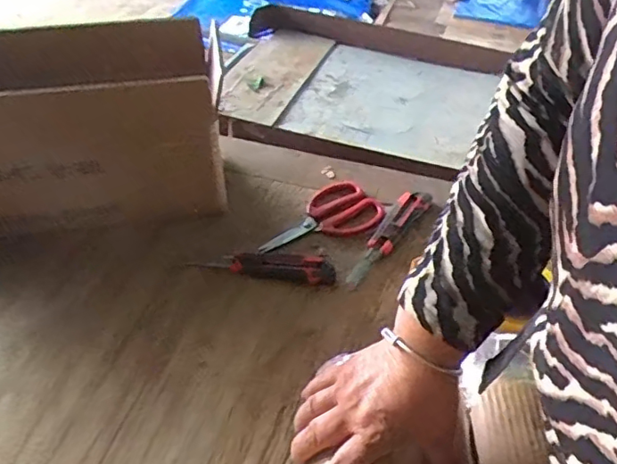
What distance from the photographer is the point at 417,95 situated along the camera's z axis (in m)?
1.435

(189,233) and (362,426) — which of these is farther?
(189,233)

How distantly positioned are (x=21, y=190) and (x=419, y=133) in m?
0.921

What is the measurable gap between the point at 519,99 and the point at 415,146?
3.064 ft

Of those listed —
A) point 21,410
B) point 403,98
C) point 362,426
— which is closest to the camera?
point 362,426

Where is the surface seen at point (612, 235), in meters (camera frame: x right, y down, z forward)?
(0.109, 0.001, 0.199)

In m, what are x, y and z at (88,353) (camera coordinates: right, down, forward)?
(-0.256, 0.141, 0.644)

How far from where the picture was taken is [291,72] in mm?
1479

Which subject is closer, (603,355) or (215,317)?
(603,355)

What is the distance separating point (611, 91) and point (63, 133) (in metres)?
0.586

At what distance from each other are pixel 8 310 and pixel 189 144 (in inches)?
11.56

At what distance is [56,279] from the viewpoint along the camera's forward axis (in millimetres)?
710

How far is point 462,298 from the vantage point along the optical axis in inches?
15.74

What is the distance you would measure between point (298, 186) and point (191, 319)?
281 mm

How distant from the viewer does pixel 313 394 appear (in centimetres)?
47.8

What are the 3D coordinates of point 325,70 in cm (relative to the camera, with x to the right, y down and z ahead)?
(4.8, -44.6, 152.7)

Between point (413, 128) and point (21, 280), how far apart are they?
3.113 feet

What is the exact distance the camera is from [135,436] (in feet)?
1.847

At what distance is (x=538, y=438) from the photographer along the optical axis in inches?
17.97

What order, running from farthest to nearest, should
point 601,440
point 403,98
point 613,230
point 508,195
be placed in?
point 403,98 > point 508,195 > point 601,440 > point 613,230

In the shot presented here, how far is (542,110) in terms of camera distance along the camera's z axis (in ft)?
1.163

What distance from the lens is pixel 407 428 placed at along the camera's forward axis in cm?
42.4

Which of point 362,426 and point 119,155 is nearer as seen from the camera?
point 362,426
